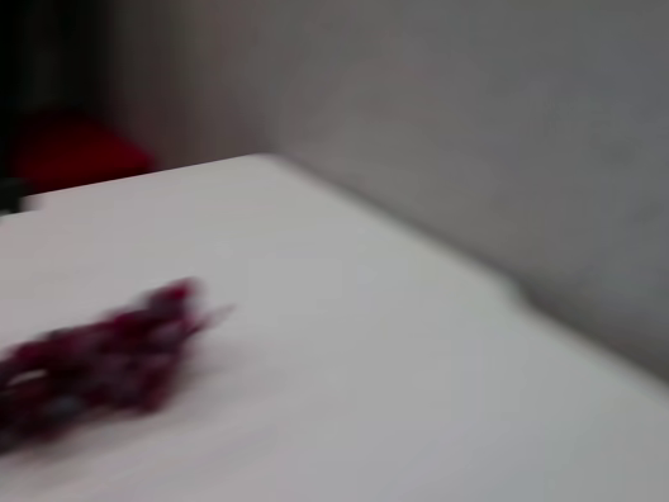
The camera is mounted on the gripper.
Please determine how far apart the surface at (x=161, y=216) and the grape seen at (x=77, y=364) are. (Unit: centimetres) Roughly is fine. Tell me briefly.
The distance from the surface at (x=161, y=216) to the grape seen at (x=77, y=364) is 30 centimetres.
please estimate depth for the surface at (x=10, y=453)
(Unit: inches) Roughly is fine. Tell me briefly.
The camera sees the surface at (x=10, y=453) at a depth of 18 inches.
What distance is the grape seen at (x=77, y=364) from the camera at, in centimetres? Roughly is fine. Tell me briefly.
In this image, the depth of the grape seen at (x=77, y=364) is roughly 47 centimetres.
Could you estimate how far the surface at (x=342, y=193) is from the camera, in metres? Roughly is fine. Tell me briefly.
In camera coordinates, the surface at (x=342, y=193) has a depth of 0.82 metres.
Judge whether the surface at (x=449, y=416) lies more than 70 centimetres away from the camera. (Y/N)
N
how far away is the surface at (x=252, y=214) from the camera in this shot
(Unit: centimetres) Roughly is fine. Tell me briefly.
The surface at (x=252, y=214) is at a depth of 76 centimetres.
